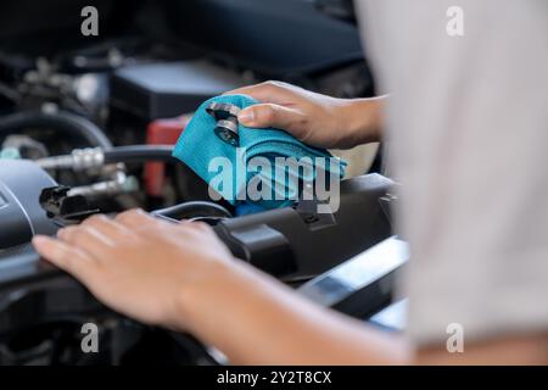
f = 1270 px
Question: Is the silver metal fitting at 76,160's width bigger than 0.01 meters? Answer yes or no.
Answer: yes

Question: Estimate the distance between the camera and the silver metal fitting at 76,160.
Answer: The silver metal fitting at 76,160 sits about 1.52 meters away.

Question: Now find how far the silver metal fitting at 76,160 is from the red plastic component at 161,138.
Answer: Looks like 0.26 meters.

